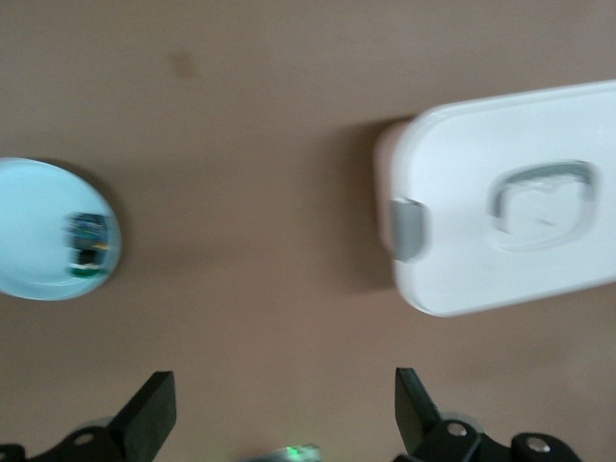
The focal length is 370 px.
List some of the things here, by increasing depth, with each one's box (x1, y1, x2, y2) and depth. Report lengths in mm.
1. white plastic container: [375, 81, 616, 316]; 391 mm
2. light blue plate: [0, 158, 120, 300]; 461 mm

